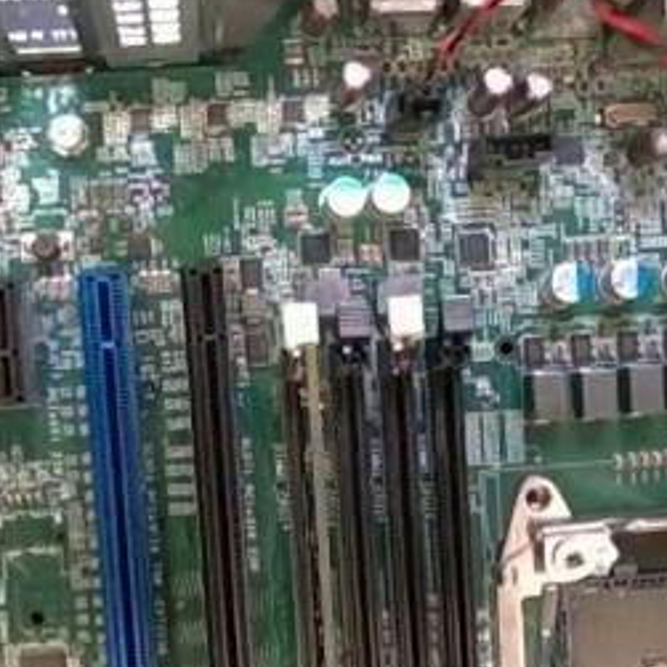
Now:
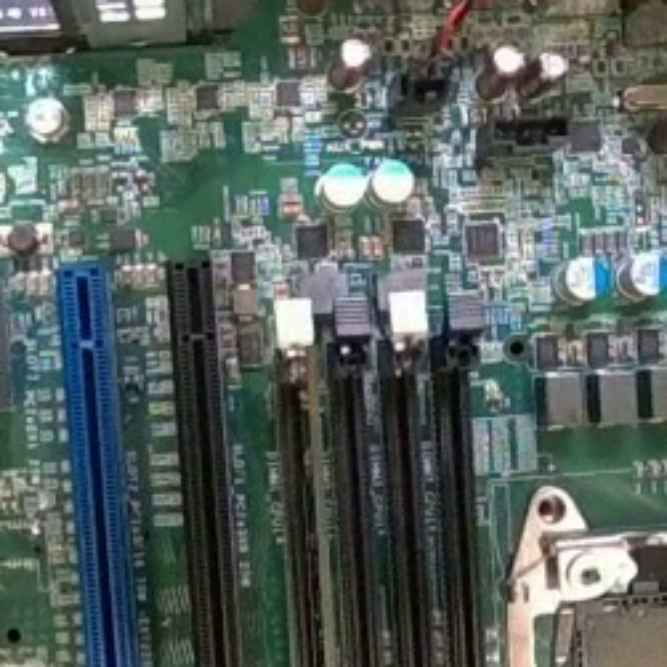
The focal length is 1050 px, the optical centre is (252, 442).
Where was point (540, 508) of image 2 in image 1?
[528, 497]
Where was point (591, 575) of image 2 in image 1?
[574, 559]
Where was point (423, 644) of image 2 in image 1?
[419, 624]
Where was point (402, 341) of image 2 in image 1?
[400, 342]
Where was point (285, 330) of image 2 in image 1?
[292, 332]
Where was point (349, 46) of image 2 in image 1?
[350, 67]
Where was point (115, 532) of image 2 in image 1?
[133, 520]
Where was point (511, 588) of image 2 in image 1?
[501, 572]
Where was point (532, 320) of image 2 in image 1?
[520, 322]
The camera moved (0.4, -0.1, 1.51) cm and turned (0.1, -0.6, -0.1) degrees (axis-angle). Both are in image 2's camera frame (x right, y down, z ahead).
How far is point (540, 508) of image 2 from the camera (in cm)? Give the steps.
In image 1: (528, 497)
Lens distortion: small
With the camera's turn undone = (528, 497) rotated by (-0.1, 0.6, 0.1) degrees = (540, 499)
Disparity in y = 499 - 508 = -9 px, too small to triangulate
Depth ~ 21.0 cm
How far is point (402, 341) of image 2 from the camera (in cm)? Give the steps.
In image 1: (400, 342)
Lens distortion: small
With the camera's turn undone = (400, 342) rotated by (-0.1, 0.6, 0.1) degrees = (411, 344)
Disparity in x = 411 - 402 = 9 px, too small to triangulate
Depth ~ 19.2 cm
